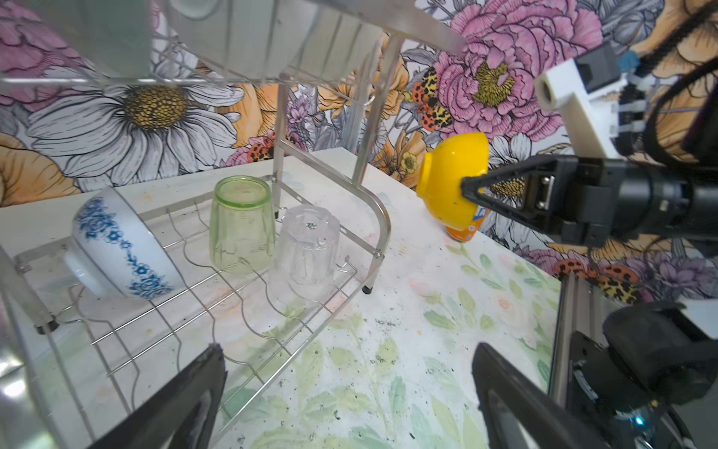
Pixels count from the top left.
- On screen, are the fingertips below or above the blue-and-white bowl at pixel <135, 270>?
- below
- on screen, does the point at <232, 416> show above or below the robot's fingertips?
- below
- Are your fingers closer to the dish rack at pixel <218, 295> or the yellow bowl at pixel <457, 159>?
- the yellow bowl
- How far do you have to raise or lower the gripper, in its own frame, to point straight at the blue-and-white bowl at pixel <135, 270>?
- down: 5.0 centimetres
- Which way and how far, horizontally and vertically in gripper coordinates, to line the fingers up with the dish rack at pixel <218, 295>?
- left: 17.8 centimetres; down: 15.8 centimetres
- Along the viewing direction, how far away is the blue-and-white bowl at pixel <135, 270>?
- 21.9 centimetres
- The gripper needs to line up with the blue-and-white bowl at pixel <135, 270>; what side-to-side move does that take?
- left: 18.3 centimetres
